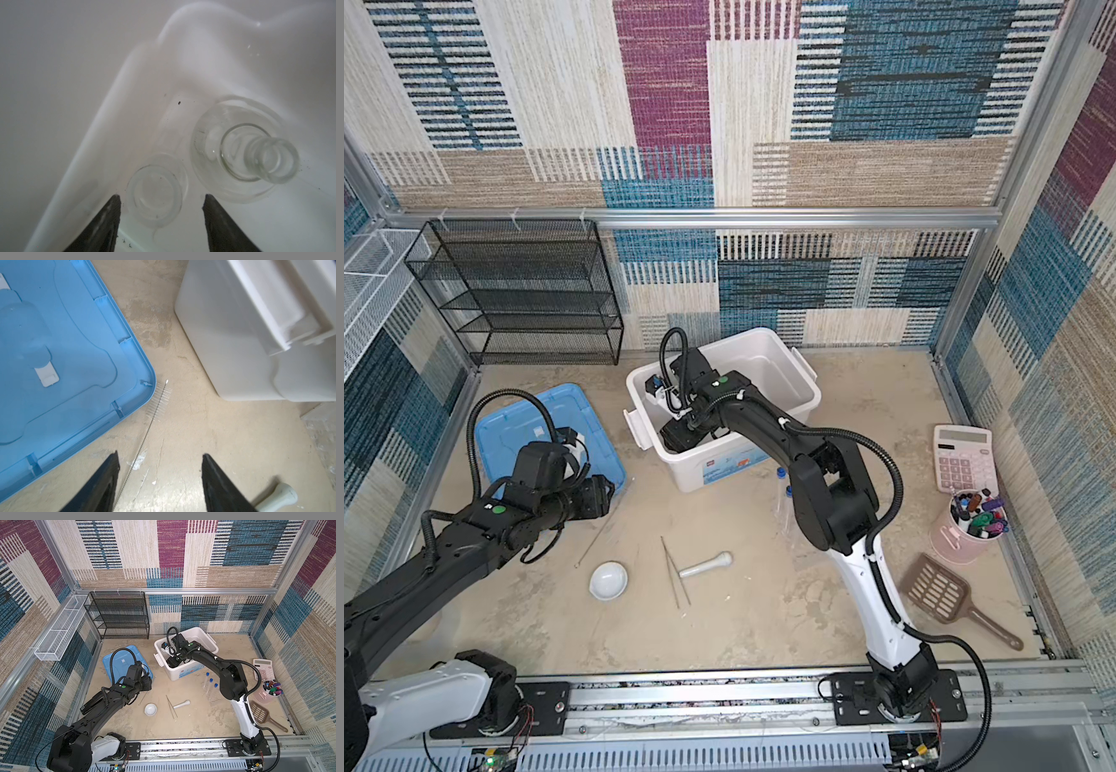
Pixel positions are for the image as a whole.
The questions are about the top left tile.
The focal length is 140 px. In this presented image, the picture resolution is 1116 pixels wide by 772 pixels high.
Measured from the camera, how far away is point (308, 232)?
15.7cm

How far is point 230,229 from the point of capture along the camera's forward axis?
2.66 inches

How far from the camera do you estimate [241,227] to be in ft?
0.515

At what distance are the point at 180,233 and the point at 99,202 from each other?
0.322 ft

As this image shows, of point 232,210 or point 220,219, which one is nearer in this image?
point 220,219

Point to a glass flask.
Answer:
(244, 150)

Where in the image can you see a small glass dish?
[155, 191]

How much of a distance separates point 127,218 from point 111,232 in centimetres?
9.0

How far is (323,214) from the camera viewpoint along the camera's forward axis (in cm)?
15.8

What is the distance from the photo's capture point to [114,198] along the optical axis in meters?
0.092

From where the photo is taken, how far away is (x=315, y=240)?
15.7 centimetres

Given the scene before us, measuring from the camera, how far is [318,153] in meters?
0.161

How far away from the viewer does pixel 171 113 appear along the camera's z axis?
158 millimetres

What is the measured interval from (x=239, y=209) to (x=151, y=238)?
10.0 centimetres

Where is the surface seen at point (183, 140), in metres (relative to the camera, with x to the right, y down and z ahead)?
(0.017, 0.015, 0.160)

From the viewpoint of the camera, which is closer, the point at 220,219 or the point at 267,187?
the point at 220,219

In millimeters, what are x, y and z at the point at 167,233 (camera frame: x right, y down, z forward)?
(-1, 110, 158)
